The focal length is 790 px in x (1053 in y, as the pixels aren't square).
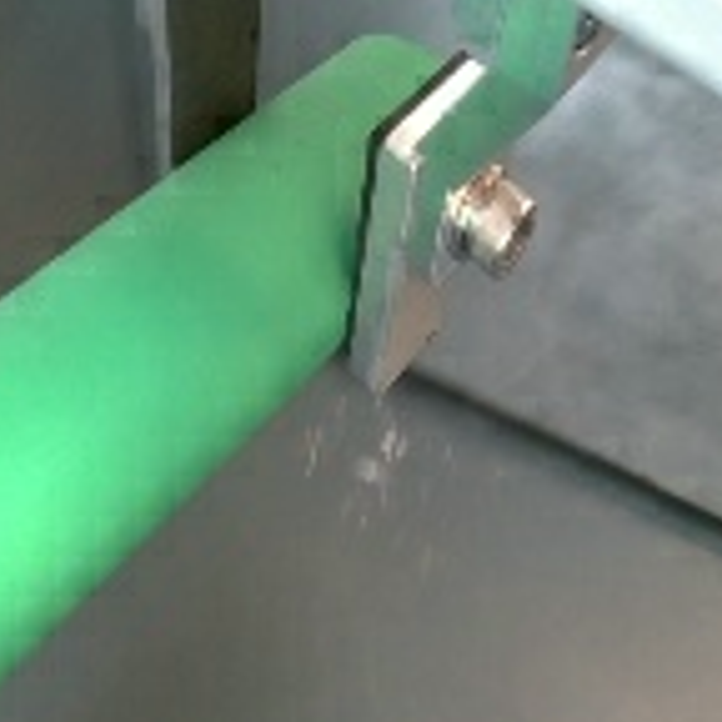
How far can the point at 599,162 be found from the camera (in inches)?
13.56

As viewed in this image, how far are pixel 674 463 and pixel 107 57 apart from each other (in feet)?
0.926

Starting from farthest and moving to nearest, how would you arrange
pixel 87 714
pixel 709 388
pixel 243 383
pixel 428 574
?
pixel 709 388 > pixel 428 574 > pixel 87 714 > pixel 243 383

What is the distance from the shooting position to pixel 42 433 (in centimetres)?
11.3

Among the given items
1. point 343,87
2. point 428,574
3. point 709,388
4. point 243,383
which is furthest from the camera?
point 709,388

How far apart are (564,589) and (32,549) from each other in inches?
9.93

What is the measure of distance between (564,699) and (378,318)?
0.200 metres

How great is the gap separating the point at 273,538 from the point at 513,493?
10.3 centimetres

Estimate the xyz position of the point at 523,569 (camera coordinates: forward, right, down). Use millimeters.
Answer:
(324, 64, 62)

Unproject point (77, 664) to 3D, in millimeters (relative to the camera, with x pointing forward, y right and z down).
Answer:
(272, -103, 83)

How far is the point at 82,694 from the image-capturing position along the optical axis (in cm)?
26.7

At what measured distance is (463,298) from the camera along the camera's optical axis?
35.2cm

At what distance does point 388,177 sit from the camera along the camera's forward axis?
0.410ft

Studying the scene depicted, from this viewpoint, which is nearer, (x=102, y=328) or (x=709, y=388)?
(x=102, y=328)

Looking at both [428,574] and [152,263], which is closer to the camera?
[152,263]

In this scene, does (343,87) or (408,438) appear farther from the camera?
(408,438)

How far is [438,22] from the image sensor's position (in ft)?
1.155

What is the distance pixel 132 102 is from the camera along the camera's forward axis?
37.0cm

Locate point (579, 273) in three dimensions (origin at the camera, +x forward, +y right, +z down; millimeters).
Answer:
(346, 89, -27)

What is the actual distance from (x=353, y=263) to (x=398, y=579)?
0.180 m

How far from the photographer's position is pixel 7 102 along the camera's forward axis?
31.4 centimetres

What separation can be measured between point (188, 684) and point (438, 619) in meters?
0.097

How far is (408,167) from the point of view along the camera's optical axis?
0.121 meters
